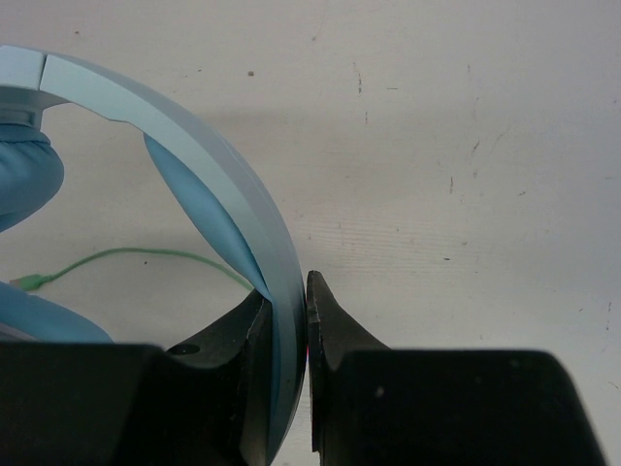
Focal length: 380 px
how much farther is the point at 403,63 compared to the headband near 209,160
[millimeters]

Taking the headband near 209,160 as the reference, the point at 403,63 is farther away by 273 millimetres.

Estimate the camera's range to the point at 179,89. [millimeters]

The point at 179,89 appears at a camera distance of 395 millimetres.

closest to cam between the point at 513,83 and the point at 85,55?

Of the two, the point at 513,83 and the point at 85,55, the one nearest the camera is the point at 513,83.

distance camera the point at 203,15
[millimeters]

The image puts the point at 203,15 at a depth of 402 millimetres.

